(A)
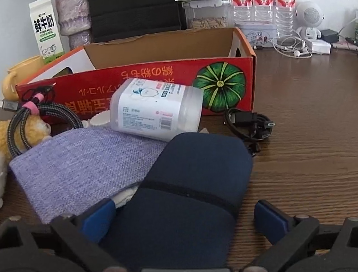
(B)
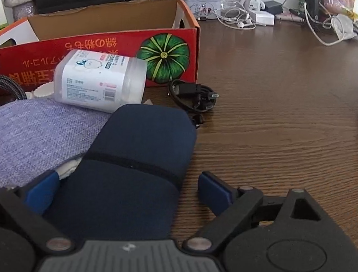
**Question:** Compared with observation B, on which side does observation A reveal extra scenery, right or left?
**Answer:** left

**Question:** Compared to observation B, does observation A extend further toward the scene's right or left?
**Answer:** left

